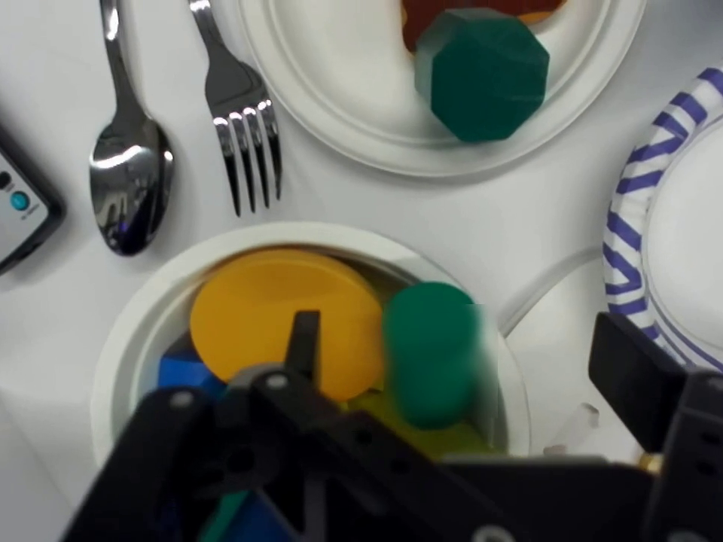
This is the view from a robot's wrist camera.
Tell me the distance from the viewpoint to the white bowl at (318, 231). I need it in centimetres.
17.9cm

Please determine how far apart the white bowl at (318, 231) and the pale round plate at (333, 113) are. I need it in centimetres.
6.1cm

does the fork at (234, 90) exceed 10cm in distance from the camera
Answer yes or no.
yes

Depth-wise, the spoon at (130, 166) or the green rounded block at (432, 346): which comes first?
the green rounded block

